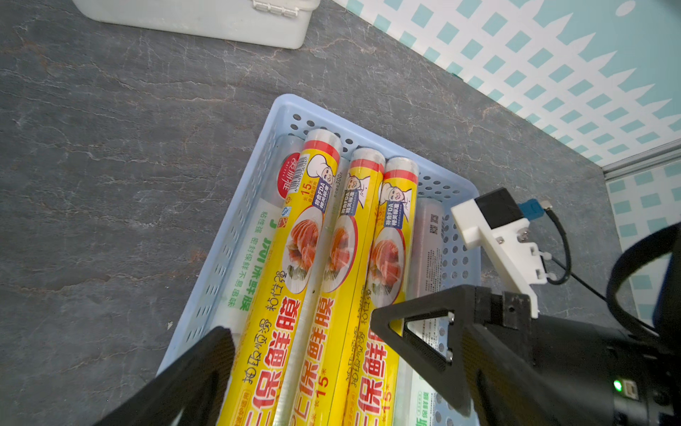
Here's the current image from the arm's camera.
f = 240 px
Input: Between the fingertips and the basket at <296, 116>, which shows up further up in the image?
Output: the basket at <296, 116>
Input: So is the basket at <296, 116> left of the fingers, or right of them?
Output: left
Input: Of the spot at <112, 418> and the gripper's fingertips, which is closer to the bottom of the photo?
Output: the spot at <112, 418>
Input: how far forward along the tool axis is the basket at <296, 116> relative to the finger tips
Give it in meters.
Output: 0.195 meters
